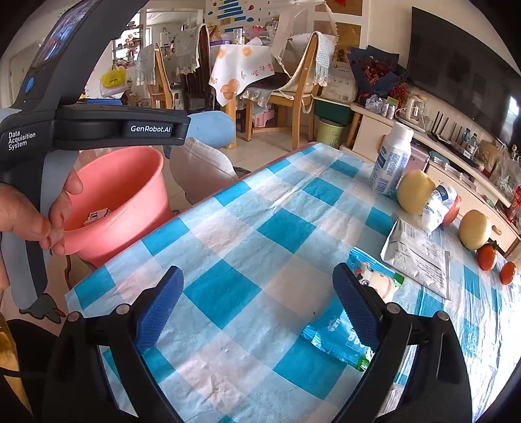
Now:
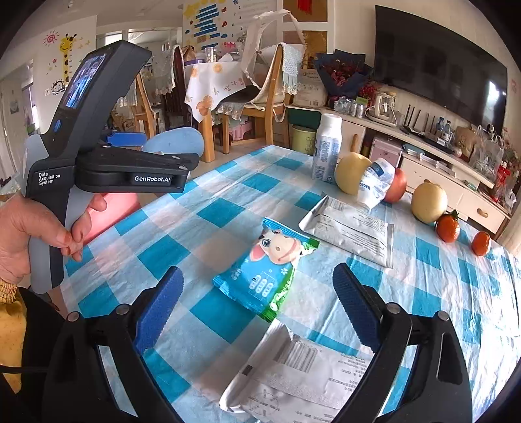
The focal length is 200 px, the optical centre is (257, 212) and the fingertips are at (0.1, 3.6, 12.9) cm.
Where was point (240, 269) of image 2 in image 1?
[339, 319]
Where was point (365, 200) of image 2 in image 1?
[428, 224]
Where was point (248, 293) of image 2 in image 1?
[345, 344]
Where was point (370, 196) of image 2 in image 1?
[432, 220]
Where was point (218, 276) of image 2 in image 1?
[308, 327]
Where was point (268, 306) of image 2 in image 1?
[364, 356]
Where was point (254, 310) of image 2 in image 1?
[350, 361]
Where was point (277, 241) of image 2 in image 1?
[375, 282]
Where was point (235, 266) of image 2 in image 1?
[331, 314]
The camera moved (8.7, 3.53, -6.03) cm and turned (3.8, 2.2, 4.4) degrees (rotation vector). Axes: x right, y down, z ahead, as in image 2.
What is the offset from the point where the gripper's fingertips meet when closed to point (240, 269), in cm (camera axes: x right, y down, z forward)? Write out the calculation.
Same point in image 1: (339, 319)
Lens distortion: too large to triangulate
Depth by eye ≈ 19.5 cm
Right of the camera ≈ -1.7 cm
Down from the camera ≈ 5.8 cm
From the fingertips = (right, down, depth) − fingertips = (-1.7, 5.8, 19.5) − (0.1, 3.6, 12.9) = (-1.8, 2.2, 6.6) cm
If I closed now, would that point be between the fingertips? no
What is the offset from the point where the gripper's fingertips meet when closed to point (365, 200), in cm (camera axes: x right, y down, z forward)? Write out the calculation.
Same point in image 1: (428, 224)
Lens distortion: too large to triangulate
Depth by eye ≈ 30.7 cm
Right of the camera ≈ 18.6 cm
Down from the camera ≈ -2.0 cm
From the fingertips = (right, down, depth) − fingertips = (18.6, -2.0, 30.7) − (0.1, 3.6, 12.9) = (18.5, -5.6, 17.8) cm
If I closed now, would that point be between the fingertips? no
